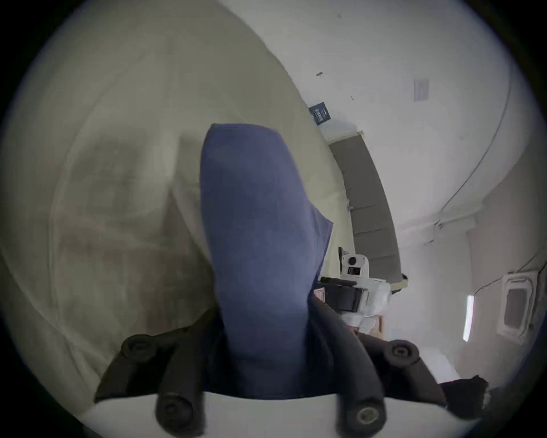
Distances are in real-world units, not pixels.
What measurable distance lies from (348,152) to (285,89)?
2.839 ft

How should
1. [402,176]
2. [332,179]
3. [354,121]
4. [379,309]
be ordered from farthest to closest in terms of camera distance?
[402,176], [354,121], [332,179], [379,309]

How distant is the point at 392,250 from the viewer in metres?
0.777

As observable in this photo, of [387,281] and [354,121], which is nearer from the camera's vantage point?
[387,281]

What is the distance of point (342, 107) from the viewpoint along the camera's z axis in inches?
37.19

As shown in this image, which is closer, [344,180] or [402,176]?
[344,180]

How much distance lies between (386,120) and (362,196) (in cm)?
78.3

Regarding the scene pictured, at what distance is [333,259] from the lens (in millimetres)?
471

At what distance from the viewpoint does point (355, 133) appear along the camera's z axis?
112.2 centimetres

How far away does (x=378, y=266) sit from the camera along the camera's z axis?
78.8cm

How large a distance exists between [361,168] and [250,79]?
1.048m

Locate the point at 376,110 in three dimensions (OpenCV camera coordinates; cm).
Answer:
(80.2, -85.8, 90.7)

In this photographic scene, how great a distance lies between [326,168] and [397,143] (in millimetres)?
1281

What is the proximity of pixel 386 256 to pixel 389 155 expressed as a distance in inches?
47.99

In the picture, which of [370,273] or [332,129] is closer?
[370,273]

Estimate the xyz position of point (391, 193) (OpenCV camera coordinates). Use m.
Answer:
(1.714, -0.379, 1.941)

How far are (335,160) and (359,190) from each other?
29.9cm

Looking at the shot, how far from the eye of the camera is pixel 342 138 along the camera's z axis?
117.0cm

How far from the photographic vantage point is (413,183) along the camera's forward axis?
1755 mm

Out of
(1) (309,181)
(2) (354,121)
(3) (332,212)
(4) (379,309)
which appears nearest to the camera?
(4) (379,309)

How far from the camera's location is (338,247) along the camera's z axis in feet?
1.854

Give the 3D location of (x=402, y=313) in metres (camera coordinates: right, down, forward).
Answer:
(3.185, 2.314, 2.689)

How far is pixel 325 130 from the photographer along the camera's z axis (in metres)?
1.171
